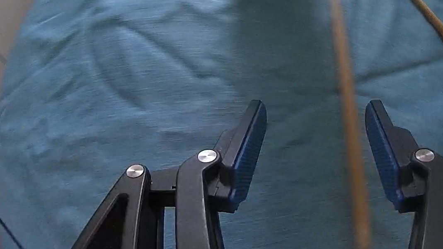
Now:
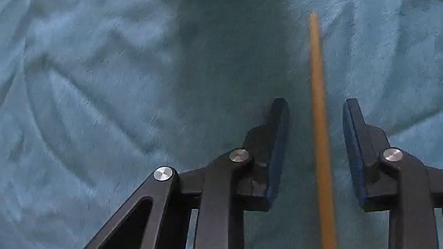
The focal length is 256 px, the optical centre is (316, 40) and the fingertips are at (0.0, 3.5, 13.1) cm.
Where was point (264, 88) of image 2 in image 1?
[297, 36]
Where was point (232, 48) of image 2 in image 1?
[274, 13]
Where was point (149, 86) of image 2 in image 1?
[209, 35]
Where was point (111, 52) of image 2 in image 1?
[179, 15]
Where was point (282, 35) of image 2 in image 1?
[308, 7]
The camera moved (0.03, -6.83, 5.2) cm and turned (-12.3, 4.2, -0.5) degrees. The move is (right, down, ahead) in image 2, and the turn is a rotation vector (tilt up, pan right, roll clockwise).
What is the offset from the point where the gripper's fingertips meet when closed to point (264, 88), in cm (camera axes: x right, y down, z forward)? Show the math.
Match in image 1: (297, 36)
Lens distortion: small
Corrected for the turn = (297, 36) rotated by (12.3, -4.2, 0.5) degrees = (277, -21)
Parallax in y = -21 - 88 = -109 px
Pixels from centre = -21 - 40 = -61 px
Depth = (focal length * move down - pixels from centre * move ahead) / parallax = (256 * (-6.83) - (-61) * 5.2) / (-109) = (-1748.48 - (-317.2)) / (-109) = -1431.28 / (-109) = 13.1 cm
Right of the camera = (x - centre x) * depth / focal length = (264 - 316) * 13.1 / 256 = -2.7 cm
Down from the camera = (y - centre y) * depth / focal length = (88 - 40) * 13.1 / 256 = 2.5 cm
Offset = (right, down, depth) - fingertips = (-2.7, 2.5, 13.1) - (0.0, 3.5, 13.1) = (-2.7, -1.0, 0.0) cm
Is that point where the fingertips would close? maybe
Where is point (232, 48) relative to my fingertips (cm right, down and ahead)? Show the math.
Match in image 1: (274, 13)
Lens distortion: small
Corrected for the turn = (274, 13) rotated by (12.3, -4.2, 0.5) degrees = (252, -46)
Parallax in y = -46 - 48 = -94 px
Pixels from centre = -46 - 40 = -86 px
Depth = (focal length * move down - pixels from centre * move ahead) / parallax = (256 * (-6.83) - (-86) * 5.2) / (-94) = (-1748.48 - (-447.2)) / (-94) = -1301.28 / (-94) = 13.8 cm
Right of the camera ≈ -4.7 cm
Down from the camera ≈ 0.4 cm
Offset = (right, down, depth) - fingertips = (-4.7, 0.4, 13.8) - (0.0, 3.5, 13.1) = (-4.7, -3.1, 0.7) cm
Is that point where the fingertips would close? no
